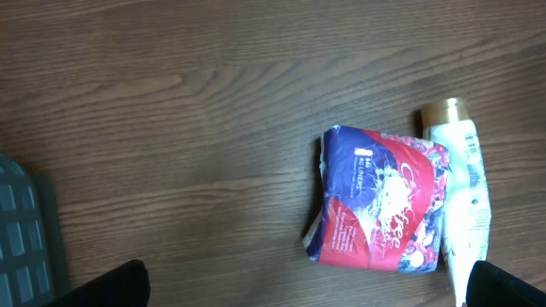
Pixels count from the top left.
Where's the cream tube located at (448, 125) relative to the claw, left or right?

right

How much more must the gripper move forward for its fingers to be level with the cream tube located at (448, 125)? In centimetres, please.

23.0 cm

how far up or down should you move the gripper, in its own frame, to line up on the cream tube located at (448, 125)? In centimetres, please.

2.4 cm down

